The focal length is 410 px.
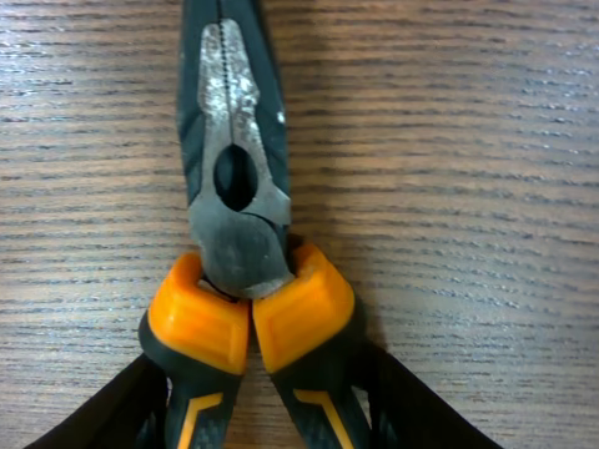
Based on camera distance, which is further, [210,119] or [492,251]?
[492,251]

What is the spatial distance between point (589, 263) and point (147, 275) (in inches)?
3.70

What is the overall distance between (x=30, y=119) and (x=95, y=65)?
1.7cm

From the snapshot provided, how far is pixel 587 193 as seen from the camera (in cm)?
8.3

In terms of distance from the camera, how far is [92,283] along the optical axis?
3.44 inches

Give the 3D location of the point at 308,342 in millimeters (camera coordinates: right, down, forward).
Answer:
(2, 21, 72)

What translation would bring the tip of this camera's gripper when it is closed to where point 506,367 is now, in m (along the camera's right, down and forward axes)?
(0.056, -0.001, 0.004)

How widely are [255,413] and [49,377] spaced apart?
5.3 centimetres

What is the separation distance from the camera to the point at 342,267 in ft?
0.29

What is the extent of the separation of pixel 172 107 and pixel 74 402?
0.268ft

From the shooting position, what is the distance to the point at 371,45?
2.78 inches

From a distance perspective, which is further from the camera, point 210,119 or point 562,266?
point 562,266

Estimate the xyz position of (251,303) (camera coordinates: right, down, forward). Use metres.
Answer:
(-0.009, 0.014, 0.074)

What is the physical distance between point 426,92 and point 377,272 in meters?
0.04

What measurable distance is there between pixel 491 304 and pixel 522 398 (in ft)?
0.10

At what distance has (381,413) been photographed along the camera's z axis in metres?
0.08

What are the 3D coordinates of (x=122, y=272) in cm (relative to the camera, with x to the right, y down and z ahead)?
(-3.9, 1.1, 8.6)

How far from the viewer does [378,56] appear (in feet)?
0.23

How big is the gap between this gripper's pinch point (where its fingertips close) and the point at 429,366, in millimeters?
38

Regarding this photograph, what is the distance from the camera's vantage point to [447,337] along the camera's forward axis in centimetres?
9.5

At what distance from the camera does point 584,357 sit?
0.10 m

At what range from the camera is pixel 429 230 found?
0.277 feet

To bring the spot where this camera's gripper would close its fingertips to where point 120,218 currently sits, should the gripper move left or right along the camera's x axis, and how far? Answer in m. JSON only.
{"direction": "left", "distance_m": 0.030}
